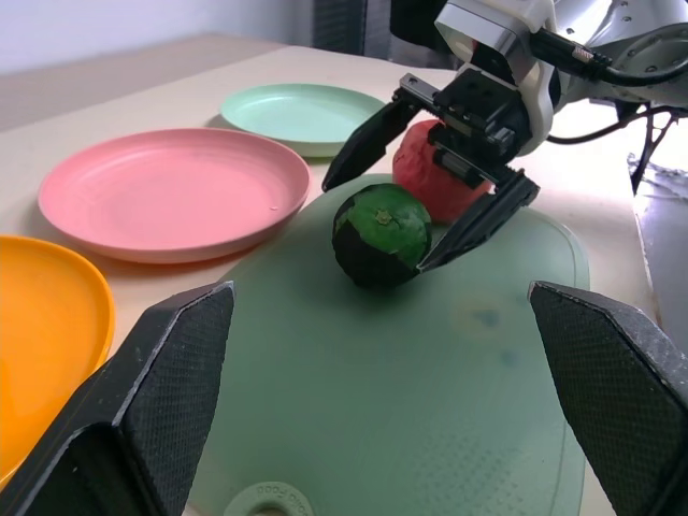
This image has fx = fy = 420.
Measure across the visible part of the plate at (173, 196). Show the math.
Real span ≈ 18.4 cm
Edge pixels: (39, 196), (305, 196)
Span in pixels = 305 − 39 = 266 px
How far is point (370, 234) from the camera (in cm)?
22.7
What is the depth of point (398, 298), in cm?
25.6
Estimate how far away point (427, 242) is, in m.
0.24
